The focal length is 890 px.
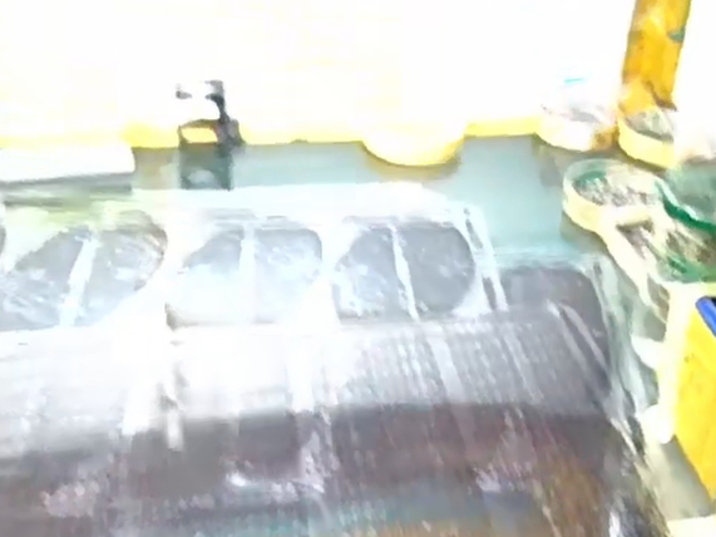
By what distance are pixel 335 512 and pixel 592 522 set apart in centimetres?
12.7

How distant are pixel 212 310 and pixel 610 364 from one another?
0.254 metres

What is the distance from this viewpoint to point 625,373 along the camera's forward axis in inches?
20.99

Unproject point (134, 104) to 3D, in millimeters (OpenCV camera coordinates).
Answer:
(-208, -155, 861)

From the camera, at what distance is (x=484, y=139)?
823mm

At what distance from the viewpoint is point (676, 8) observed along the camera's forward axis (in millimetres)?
849

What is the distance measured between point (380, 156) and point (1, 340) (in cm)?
37.3

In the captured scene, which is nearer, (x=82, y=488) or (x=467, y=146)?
(x=82, y=488)

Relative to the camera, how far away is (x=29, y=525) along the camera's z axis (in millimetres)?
439

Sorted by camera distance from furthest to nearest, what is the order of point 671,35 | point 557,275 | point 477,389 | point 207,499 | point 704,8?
point 671,35 → point 704,8 → point 557,275 → point 477,389 → point 207,499

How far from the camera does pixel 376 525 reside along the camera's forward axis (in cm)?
43.6

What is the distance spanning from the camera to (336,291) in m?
0.608

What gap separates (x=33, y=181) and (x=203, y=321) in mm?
251

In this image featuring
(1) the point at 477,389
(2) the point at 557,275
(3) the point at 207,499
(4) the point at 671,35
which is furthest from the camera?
(4) the point at 671,35

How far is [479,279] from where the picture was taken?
0.618 meters

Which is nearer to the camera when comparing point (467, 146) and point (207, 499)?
point (207, 499)

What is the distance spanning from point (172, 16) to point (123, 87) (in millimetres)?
82

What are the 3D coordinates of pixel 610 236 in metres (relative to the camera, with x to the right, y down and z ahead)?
(0.194, -0.024, 0.665)

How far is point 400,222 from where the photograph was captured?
690 millimetres

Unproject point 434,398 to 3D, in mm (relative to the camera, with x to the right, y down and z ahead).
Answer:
(45, 74, 514)

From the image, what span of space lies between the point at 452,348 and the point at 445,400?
52 millimetres

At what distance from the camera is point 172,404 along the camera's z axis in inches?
19.87
